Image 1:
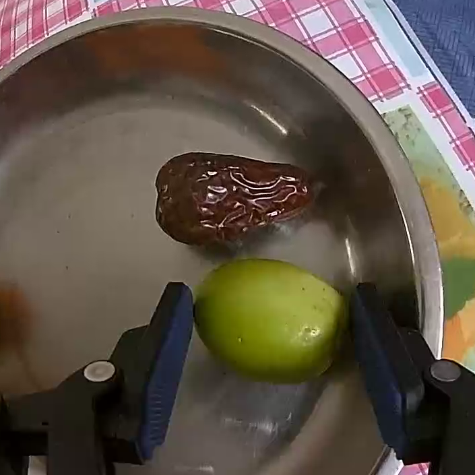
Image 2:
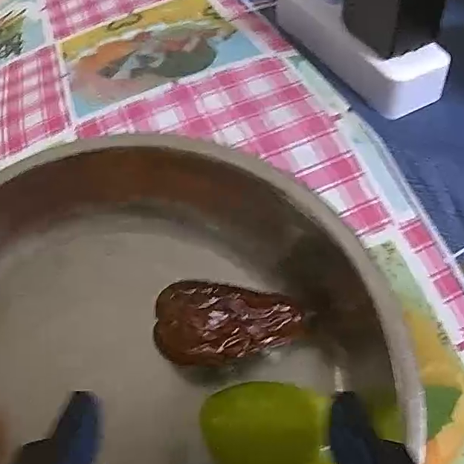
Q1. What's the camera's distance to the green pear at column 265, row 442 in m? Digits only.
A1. 0.135

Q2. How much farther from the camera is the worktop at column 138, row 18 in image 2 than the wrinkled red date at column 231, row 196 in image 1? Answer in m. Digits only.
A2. 0.156

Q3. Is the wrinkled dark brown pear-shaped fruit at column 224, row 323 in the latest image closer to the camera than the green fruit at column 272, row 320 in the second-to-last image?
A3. no

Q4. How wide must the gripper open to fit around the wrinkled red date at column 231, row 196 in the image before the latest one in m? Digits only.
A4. 0.030

